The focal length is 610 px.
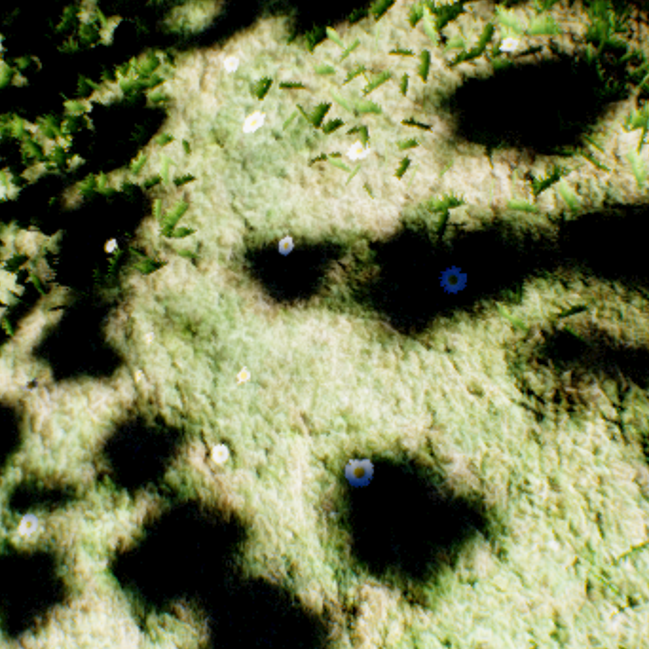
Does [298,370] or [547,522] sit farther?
[298,370]

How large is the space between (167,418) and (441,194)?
3.76 ft

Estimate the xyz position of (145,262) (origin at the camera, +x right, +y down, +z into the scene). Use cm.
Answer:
(-64, -23, 212)

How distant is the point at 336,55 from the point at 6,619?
7.38 feet

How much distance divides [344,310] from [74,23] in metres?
1.98

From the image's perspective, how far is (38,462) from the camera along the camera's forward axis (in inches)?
86.4

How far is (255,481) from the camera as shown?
1895mm

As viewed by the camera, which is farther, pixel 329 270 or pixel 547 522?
pixel 329 270

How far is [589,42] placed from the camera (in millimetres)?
1769

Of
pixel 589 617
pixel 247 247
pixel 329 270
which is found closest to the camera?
pixel 589 617

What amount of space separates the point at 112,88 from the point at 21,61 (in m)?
0.65

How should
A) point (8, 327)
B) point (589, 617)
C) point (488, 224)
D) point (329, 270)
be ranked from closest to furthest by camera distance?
1. point (589, 617)
2. point (488, 224)
3. point (329, 270)
4. point (8, 327)

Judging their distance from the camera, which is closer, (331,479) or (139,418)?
(331,479)

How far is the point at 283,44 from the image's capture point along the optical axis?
7.15 ft

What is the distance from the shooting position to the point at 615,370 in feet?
5.33

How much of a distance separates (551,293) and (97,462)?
1570 millimetres

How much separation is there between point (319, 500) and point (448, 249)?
0.82 meters

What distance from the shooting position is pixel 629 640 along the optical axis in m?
1.51

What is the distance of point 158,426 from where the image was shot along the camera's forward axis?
2055 millimetres

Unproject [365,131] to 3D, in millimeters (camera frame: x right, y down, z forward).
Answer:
(128, -633, 1938)

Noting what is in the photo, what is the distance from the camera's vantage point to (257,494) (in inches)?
74.2

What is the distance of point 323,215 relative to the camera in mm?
1981

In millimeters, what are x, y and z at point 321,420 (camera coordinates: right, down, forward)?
(-15, 278, 1853)
